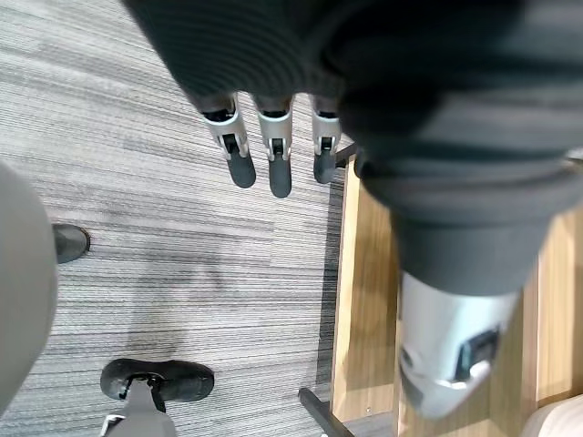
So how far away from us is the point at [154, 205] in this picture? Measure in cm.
49.4 cm

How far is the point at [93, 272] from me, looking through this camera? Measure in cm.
45.4 cm

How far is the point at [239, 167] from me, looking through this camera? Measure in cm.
15.4 cm

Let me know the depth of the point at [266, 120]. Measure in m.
0.134 m

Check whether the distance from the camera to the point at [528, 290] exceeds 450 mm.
no

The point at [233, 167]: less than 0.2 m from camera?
yes

